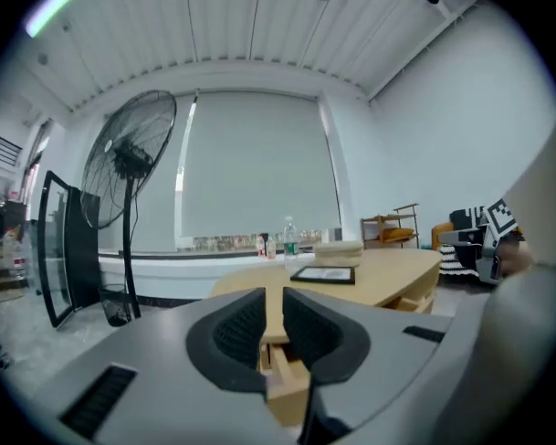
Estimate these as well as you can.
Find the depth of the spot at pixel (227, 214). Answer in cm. Approx. 138.5 cm
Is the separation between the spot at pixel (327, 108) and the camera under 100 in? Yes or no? Yes
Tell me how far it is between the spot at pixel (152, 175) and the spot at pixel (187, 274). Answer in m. Approx. 1.198 m
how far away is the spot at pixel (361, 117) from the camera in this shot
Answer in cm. Approx. 174.9 cm
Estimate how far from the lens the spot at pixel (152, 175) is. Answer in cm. Approx. 122.2 cm
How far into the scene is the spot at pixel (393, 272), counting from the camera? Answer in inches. Approx. 15.1 in
